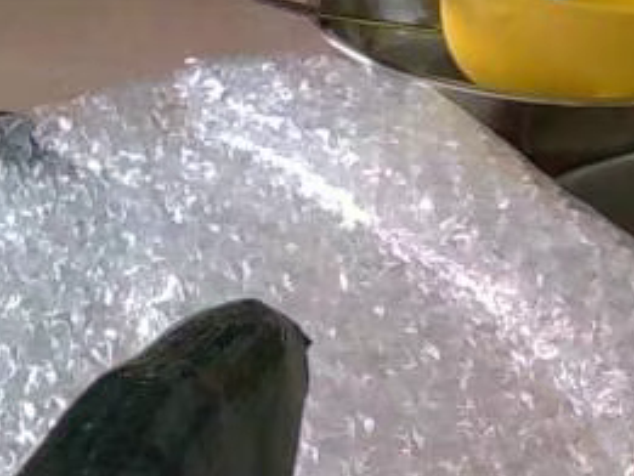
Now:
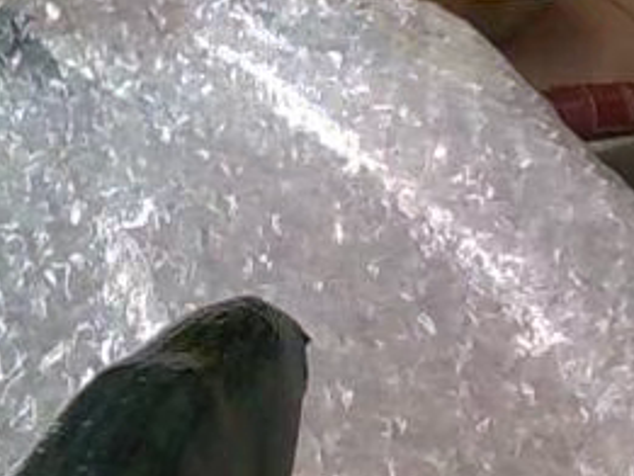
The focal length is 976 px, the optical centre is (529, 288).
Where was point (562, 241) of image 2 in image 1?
[544, 268]
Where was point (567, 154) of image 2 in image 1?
[540, 192]
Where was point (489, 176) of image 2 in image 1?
[472, 218]
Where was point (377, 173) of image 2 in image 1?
[372, 227]
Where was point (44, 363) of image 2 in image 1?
hidden
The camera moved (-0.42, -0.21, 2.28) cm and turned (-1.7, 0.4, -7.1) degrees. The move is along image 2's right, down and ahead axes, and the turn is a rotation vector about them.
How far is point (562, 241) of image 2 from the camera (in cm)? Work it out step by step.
Same point in image 1: (544, 268)
Lens distortion: small
Corrected for the turn = (544, 268) rotated by (1.7, -0.4, 7.1) degrees = (541, 241)
Shift in x = 541 − 562 = -21 px
Pixels from centre = 541 − 529 = 12 px
Depth = (focal length × move right − pixels from centre × move ahead) ÷ shift = (976 × (-0.42) − 12 × 2.28) ÷ (-21) = (-409.92 − 27.36) ÷ (-21) = -437.28 ÷ (-21) = 20.8 cm
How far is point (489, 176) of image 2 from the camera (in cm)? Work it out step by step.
Same point in image 1: (472, 218)
Lens distortion: small
Corrected for the turn = (472, 218) rotated by (1.7, -0.4, 7.1) degrees = (476, 182)
Shift in x = 476 − 489 = -13 px
Pixels from centre = 476 − 529 = -53 px
Depth = (focal length × move right − pixels from centre × move ahead) ÷ shift = (976 × (-0.42) − (-53) × 2.28) ÷ (-13) = (-409.92 − (-120.84)) ÷ (-13) = -289.08 ÷ (-13) = 22.2 cm
